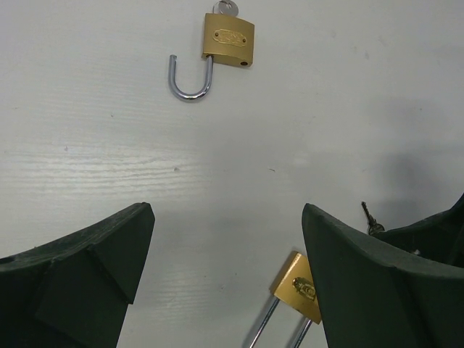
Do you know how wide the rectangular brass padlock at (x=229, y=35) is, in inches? Approx. 1.8 in
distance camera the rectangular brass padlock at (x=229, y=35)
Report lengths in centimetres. Approx. 25.8 cm
